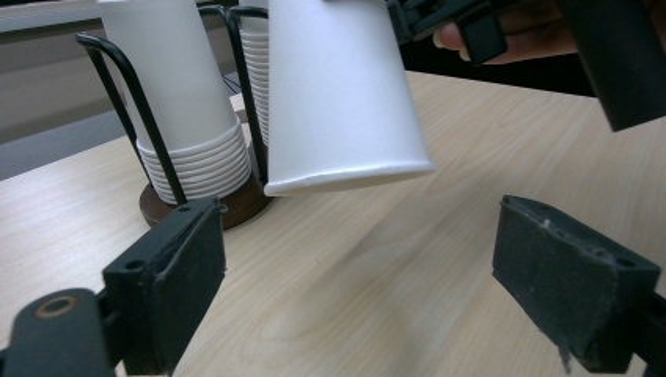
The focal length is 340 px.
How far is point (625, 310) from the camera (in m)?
0.06
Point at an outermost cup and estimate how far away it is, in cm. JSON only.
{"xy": [347, 145], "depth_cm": 12.7}
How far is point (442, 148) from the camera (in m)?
0.31
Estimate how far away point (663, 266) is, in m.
0.18
